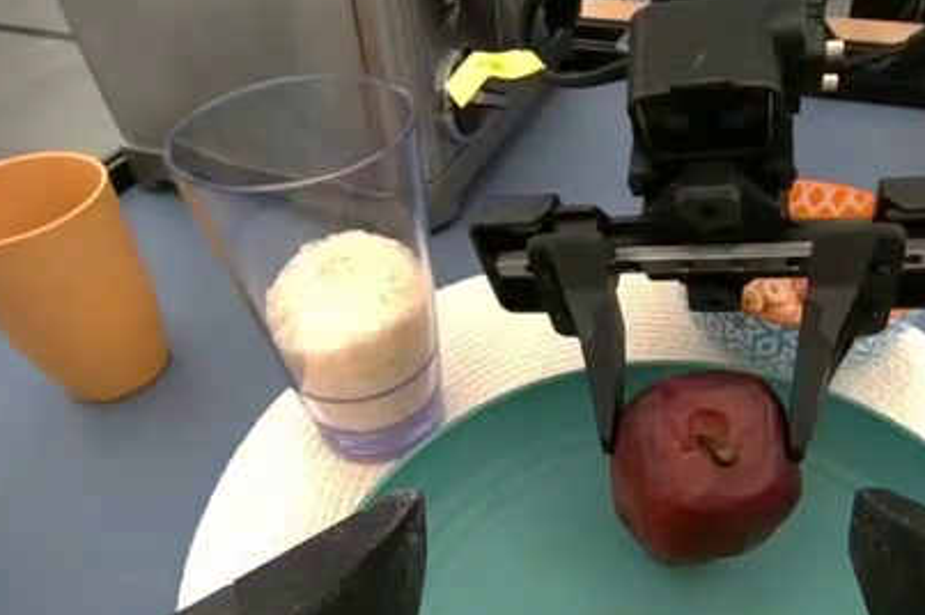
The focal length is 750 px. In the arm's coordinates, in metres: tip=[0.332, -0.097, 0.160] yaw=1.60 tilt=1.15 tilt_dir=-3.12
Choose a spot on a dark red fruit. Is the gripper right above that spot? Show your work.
Dark red fruit: pixel (703, 466)
Spot straight below the gripper: below the image
Gap right in the image ≈ 0.035 m
Gap up in the image ≈ 0.090 m
Image right, in the arm's axes = (cos(yaw), sin(yaw)) = (cos(1.60), sin(1.60)) = (-0.029, 1.000)
Image up, in the arm's axes = (-sin(yaw), cos(yaw)) = (-1.000, -0.029)
Move = gap right × image right + gap up × image up = 0.035 × (-0.029, 1.000) + 0.090 × (-1.000, -0.029) = (-0.091, 0.032) m
Goal = tip + move = (0.332, -0.097) + (-0.091, 0.032) = (0.241, -0.065) m
Length of the move = √((-0.091)² + 0.032²) = 0.096 m
Lined up (within 0.02 m)? 0.096 ≥ 0.02, so no
